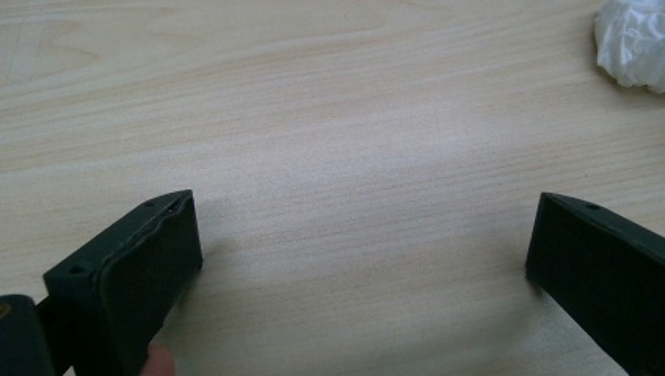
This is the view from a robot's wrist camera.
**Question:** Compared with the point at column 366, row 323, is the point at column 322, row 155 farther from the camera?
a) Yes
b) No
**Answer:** a

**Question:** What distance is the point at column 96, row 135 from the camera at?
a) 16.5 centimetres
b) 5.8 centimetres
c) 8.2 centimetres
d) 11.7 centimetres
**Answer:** d

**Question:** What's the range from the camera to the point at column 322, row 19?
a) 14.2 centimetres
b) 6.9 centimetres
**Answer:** a

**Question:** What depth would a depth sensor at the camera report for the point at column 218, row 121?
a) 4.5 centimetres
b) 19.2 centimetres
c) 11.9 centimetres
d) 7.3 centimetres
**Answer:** c

